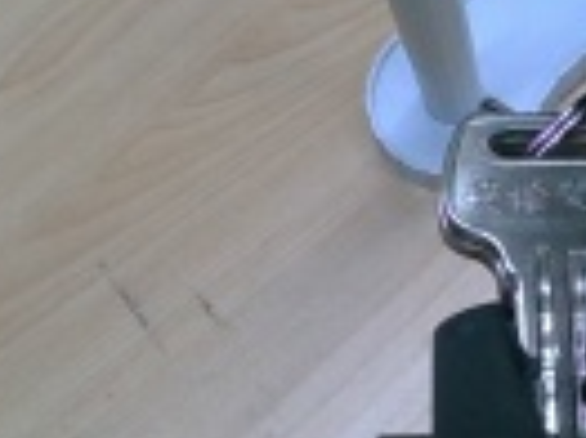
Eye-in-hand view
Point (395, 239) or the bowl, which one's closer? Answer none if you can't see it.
none
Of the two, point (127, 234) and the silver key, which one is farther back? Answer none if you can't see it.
Point (127, 234).
